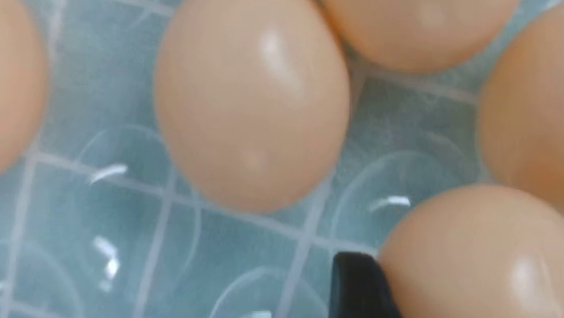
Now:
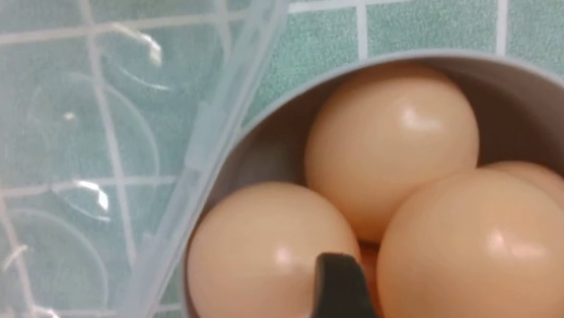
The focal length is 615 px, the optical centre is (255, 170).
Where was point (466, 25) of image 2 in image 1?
out of view
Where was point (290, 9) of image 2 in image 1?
out of view
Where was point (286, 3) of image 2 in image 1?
out of view
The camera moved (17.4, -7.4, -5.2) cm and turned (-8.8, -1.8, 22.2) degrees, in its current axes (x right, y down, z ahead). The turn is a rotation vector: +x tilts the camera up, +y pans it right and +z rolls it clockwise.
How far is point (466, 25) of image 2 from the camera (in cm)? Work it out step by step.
Same point in image 1: out of view, so can't triangulate
Depth by eye: about 17.5 cm
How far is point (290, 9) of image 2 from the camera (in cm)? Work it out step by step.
Same point in image 1: out of view, so can't triangulate
Depth by eye: about 17.4 cm
